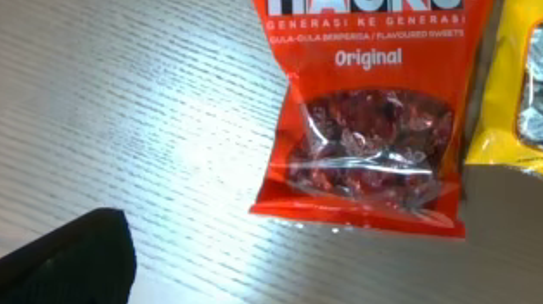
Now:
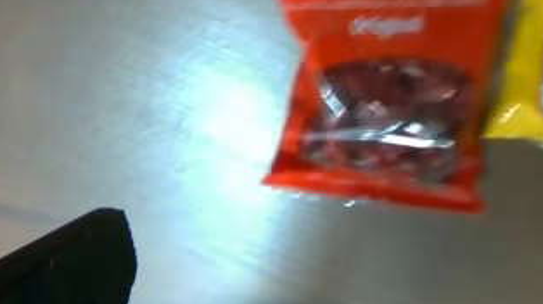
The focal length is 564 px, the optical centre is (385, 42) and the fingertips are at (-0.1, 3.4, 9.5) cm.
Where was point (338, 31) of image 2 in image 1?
[322, 64]
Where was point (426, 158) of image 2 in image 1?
[409, 184]
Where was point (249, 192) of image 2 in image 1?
[237, 220]
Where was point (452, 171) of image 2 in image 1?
[434, 198]
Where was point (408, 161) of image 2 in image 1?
[392, 188]
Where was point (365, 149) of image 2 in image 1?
[349, 176]
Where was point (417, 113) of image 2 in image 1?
[399, 141]
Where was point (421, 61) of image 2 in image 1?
[402, 91]
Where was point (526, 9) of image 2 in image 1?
[502, 40]
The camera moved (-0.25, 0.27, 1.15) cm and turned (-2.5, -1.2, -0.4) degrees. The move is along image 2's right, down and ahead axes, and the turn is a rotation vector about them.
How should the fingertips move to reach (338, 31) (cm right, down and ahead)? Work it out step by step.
Match in image 1: (322, 64)
Lens distortion: small
Corrected for the turn = (322, 64) rotated by (2.5, 1.2, 0.4) degrees = (334, 39)
Parallax in y = 39 − 31 = 8 px, too small to triangulate
Estimated depth ≈ 24.3 cm
Right of the camera = (x − centre x) × depth ÷ focal length = (338 − 385) × 24.3 ÷ 564 = -2.0 cm
Down from the camera = (y − centre y) × depth ÷ focal length = (31 − 42) × 24.3 ÷ 564 = -0.5 cm
Offset = (right, down, depth) − fingertips = (-2.0, -0.5, 24.3) − (-0.1, 3.4, 9.5) = (-1.9, -3.9, 14.8) cm
Would closing now pinch that exact spot? no
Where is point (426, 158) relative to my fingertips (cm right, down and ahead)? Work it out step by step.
Match in image 1: (409, 184)
Lens distortion: small
Corrected for the turn = (409, 184) rotated by (2.5, 1.2, 0.4) degrees = (420, 158)
Parallax in x = 420 − 426 = -6 px, too small to triangulate
Estimated depth ≈ 26.1 cm
Right of the camera = (x − centre x) × depth ÷ focal length = (426 − 385) × 26.1 ÷ 564 = 1.9 cm
Down from the camera = (y − centre y) × depth ÷ focal length = (158 − 42) × 26.1 ÷ 564 = 5.4 cm
Offset = (right, down, depth) − fingertips = (1.9, 5.4, 26.1) − (-0.1, 3.4, 9.5) = (2.0, 2.0, 16.6) cm
Would closing now pinch that exact spot? no
